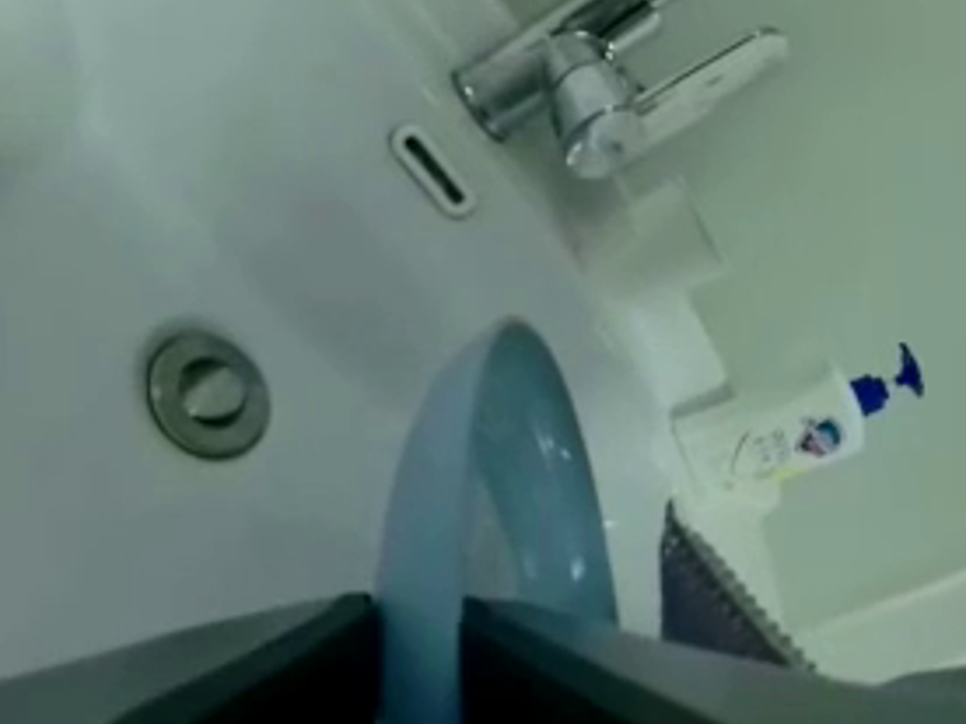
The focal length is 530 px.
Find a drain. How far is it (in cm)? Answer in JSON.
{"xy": [204, 389], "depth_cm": 23.7}
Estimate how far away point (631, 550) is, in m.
0.346
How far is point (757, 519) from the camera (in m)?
0.471
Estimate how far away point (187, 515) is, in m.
0.211
